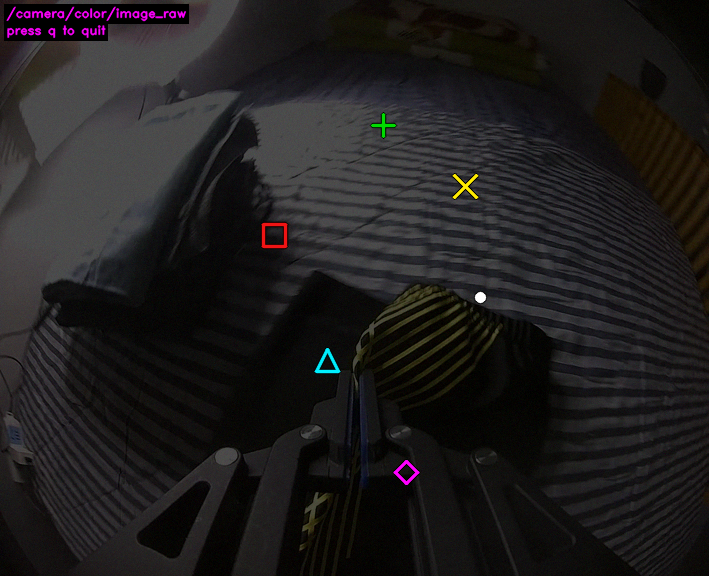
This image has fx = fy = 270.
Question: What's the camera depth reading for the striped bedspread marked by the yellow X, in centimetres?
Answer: 31 cm

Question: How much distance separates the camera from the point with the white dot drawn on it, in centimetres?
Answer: 24 cm

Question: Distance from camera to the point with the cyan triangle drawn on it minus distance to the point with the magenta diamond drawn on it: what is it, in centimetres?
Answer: 16 cm

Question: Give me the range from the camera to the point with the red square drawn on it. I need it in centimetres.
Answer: 28 cm

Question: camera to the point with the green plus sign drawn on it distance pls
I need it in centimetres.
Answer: 39 cm

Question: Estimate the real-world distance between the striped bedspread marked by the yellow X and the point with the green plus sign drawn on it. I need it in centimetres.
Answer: 19 cm

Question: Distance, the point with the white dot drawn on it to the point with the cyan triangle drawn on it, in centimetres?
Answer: 15 cm

